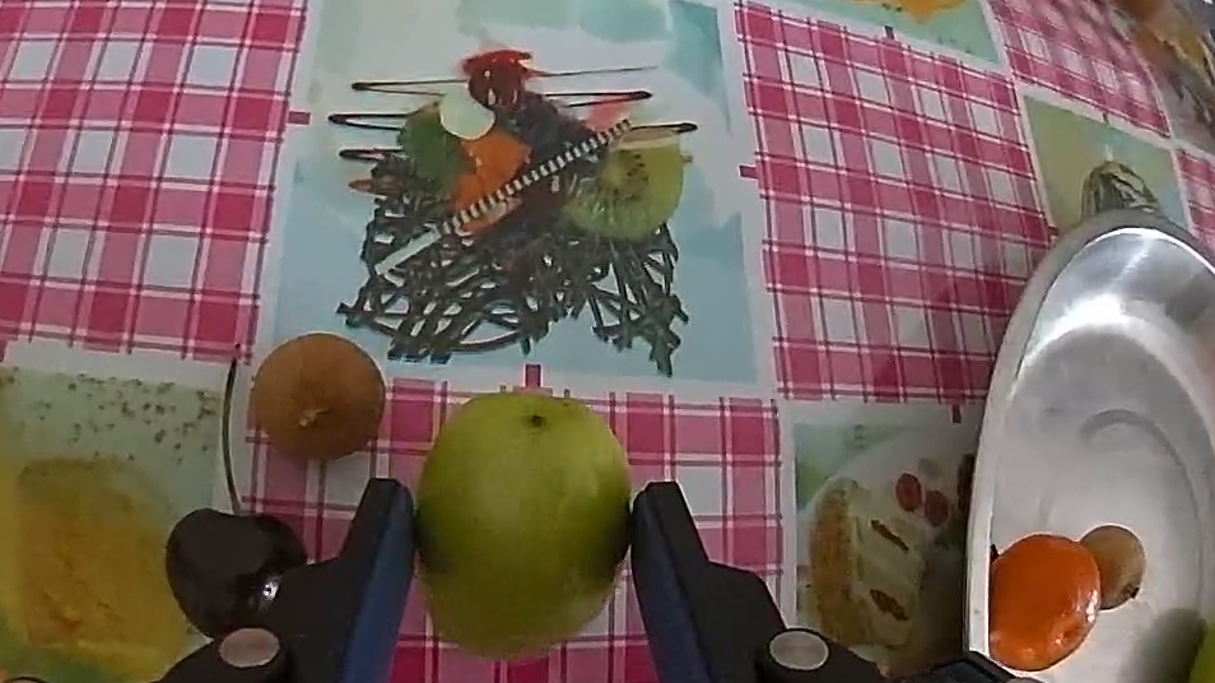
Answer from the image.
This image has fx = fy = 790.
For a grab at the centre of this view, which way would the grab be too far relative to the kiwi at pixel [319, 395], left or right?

right

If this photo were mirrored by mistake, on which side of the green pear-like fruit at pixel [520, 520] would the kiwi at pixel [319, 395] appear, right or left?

right

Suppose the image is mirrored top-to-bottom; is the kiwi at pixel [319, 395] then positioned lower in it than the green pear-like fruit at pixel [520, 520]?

yes

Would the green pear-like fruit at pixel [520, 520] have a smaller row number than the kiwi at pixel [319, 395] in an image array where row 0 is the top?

no

